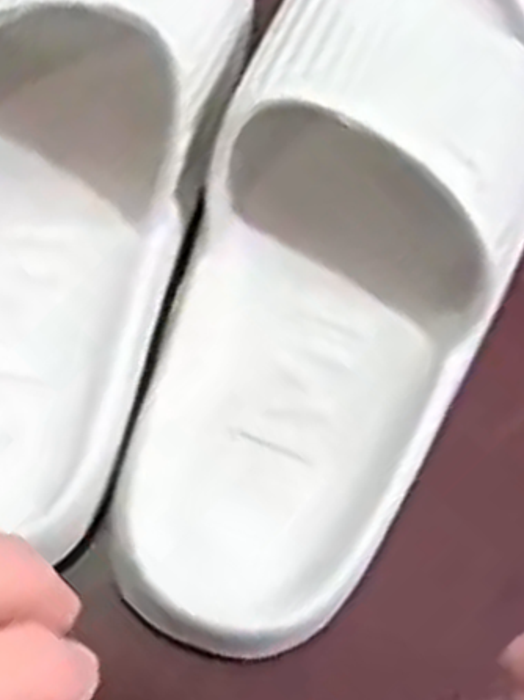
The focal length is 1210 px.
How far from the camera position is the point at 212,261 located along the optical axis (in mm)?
417

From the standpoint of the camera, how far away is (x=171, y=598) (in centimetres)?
38.1

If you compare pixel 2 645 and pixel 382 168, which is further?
pixel 382 168

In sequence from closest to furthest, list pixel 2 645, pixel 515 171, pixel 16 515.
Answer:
pixel 2 645 < pixel 16 515 < pixel 515 171

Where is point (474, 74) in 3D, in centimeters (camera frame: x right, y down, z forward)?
(7.0, -9.1, 42.9)

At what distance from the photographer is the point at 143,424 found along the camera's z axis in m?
0.399

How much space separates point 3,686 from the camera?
19.6 cm

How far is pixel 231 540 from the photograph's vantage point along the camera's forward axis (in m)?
0.390

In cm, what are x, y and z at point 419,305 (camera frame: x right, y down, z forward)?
(5.5, -1.5, 43.8)

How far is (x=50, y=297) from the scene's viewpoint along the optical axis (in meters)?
0.403

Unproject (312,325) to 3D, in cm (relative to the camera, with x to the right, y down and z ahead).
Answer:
(1.7, -0.8, 41.9)

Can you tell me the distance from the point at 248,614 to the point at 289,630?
0.014m

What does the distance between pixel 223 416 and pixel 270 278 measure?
5.4cm

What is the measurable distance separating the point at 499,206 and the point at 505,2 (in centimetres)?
9.7

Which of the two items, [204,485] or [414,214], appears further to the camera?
[414,214]

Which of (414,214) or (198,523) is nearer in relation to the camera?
(198,523)

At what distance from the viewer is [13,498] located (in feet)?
1.222

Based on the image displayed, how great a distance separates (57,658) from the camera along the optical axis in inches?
8.14

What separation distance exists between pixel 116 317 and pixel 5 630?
0.206 meters

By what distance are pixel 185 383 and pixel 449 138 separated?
0.114m

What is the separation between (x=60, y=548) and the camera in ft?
1.257

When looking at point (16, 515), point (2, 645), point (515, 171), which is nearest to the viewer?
point (2, 645)

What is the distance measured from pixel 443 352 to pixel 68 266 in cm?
12.8
